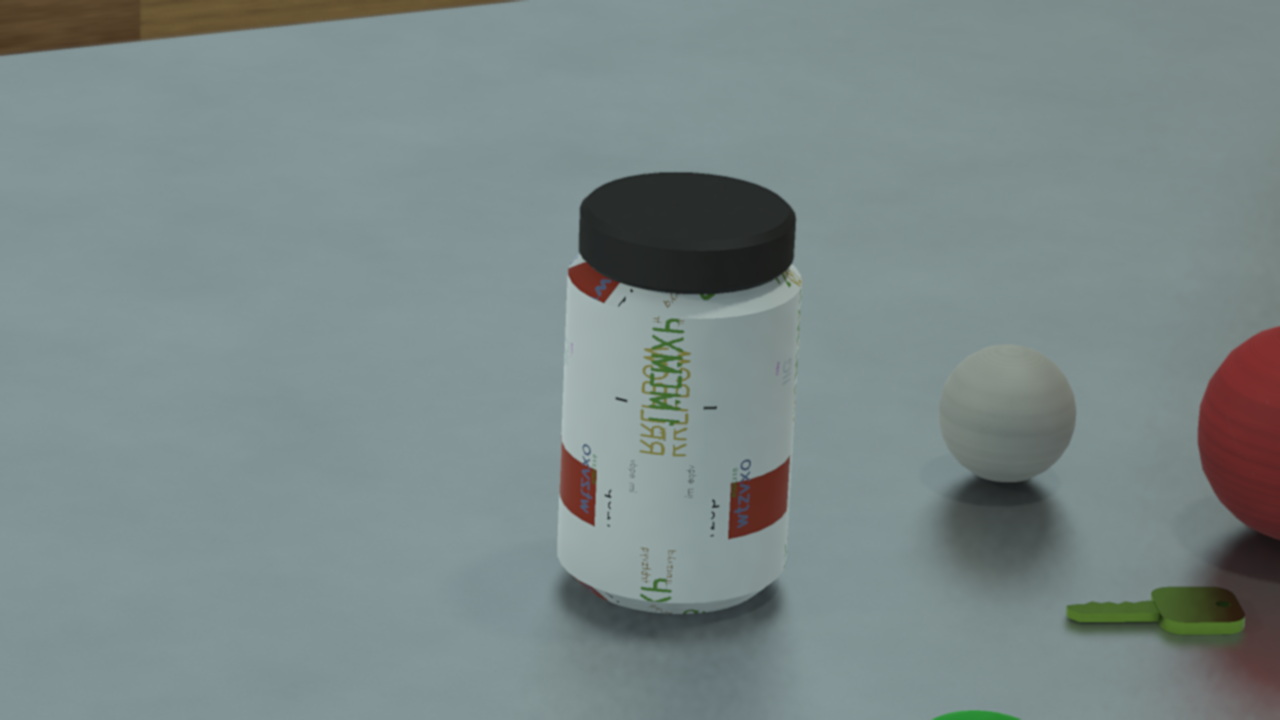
- the ball at pixel column 1007, row 413 depth (from camera): 1.31m
- the key at pixel column 1172, row 610 distance from viewpoint: 1.25m
- less depth (the jar at pixel column 679, row 392 vs point column 551, row 362): The jar at pixel column 679, row 392
- depth reading for point column 1243, row 220: 1.55m
- point column 127, row 546 camera depth: 1.27m
- point column 602, row 593 z-depth: 1.24m
- point column 714, row 277 range from camera: 1.20m
